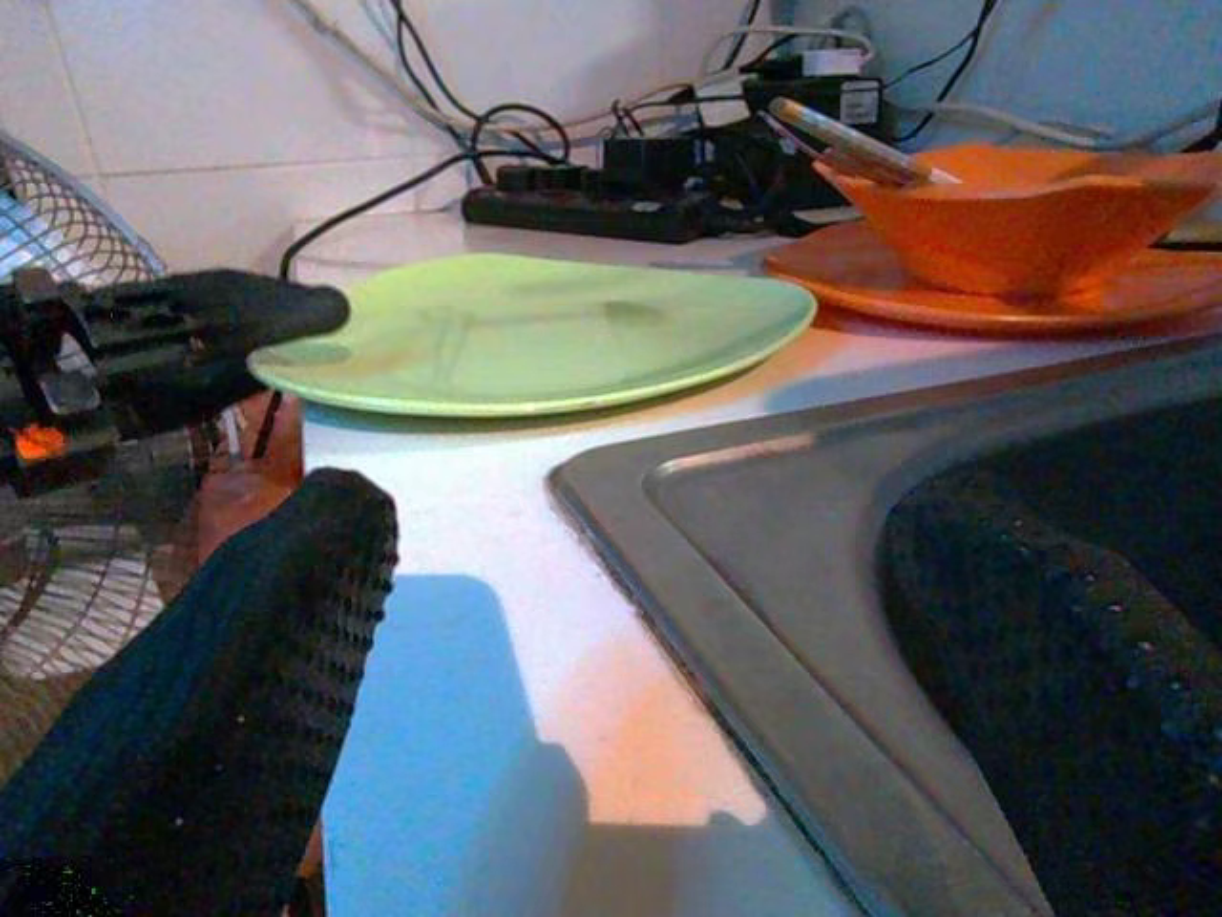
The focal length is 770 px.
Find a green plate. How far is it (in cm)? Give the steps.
Position in the image: (468, 335)
Endpoints: (329, 335), (795, 335)
Size in pixels = 795 − 329 = 466 px
Real size ≈ 19.5 cm
Distance = focal length × real size ÷ size in pixels = 770 × 19.5 ÷ 466 = 32.2 cm
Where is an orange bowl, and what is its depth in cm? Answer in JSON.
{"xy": [1037, 220], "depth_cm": 31.4}
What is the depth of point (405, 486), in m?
0.228
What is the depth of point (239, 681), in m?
0.064
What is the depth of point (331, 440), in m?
0.261
